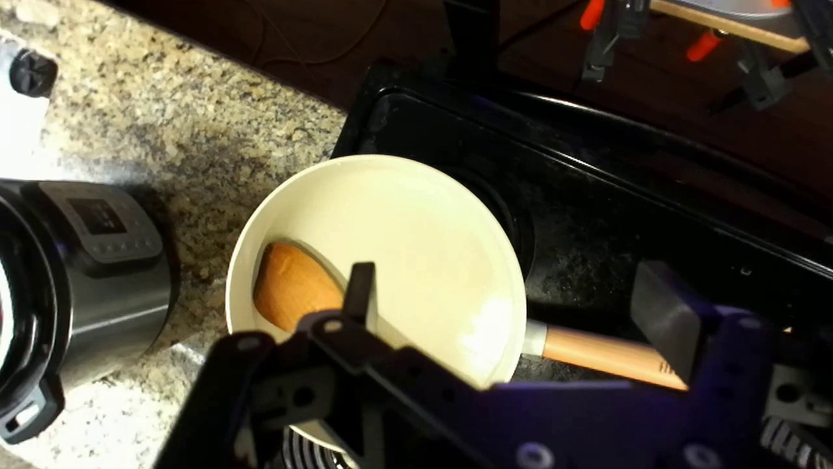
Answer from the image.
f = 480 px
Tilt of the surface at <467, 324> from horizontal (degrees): 8 deg
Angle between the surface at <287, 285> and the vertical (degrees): 89 deg
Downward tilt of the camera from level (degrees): 81 deg
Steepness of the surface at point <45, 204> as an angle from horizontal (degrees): 84 deg
